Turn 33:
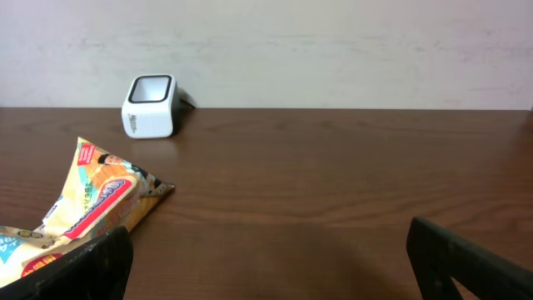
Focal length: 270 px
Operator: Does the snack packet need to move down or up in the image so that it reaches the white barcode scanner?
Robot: Up
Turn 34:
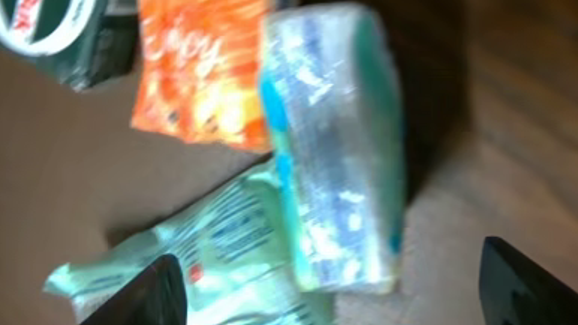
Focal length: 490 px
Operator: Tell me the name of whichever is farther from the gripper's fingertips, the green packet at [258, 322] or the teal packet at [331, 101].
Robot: The green packet
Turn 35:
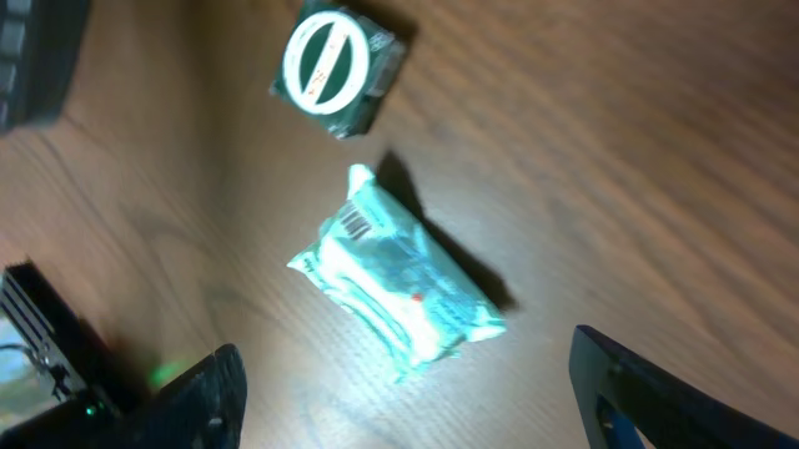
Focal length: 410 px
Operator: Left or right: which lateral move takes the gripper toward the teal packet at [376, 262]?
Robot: Left
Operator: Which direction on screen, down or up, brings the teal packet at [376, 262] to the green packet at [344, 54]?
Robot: Up
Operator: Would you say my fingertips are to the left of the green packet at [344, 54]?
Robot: No
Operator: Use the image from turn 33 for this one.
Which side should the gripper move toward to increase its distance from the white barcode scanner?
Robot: Right
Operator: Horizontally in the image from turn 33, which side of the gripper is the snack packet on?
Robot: Left
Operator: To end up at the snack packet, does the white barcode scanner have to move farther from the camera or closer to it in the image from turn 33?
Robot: Closer
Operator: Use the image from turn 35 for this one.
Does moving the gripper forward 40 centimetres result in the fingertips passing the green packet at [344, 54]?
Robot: Yes
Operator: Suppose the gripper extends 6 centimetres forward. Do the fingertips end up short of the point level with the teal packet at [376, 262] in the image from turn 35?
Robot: Yes
